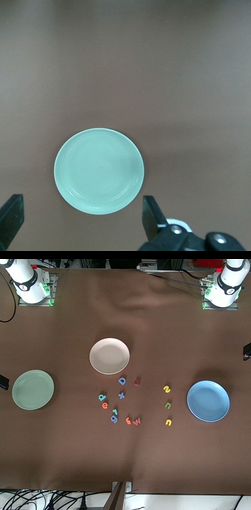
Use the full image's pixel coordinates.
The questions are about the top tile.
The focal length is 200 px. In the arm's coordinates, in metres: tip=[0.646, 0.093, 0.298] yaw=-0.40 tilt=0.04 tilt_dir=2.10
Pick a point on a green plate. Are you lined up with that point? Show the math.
Green plate: pixel (99, 170)
Going straight down, the gripper lands at: (96, 140)
Gap right in the image ≈ 0.004 m
Gap up in the image ≈ -0.071 m
Image right, in the arm's axes = (cos(yaw), sin(yaw)) = (cos(-0.40), sin(-0.40)) = (0.921, -0.389)
Image up, in the arm's axes = (-sin(yaw), cos(yaw)) = (0.389, 0.921)
Move = gap right × image right + gap up × image up = 0.004 × (0.921, -0.389) + (-0.071) × (0.389, 0.921) = (-0.024, -0.067) m
New position = tip + move = (0.646, 0.093) + (-0.024, -0.067) = (0.622, 0.026) m
Length of the move = √((-0.024)² + (-0.067)²) = 0.071 m
Lined up (within 0.02 m)? 0.071 ≥ 0.02, so no
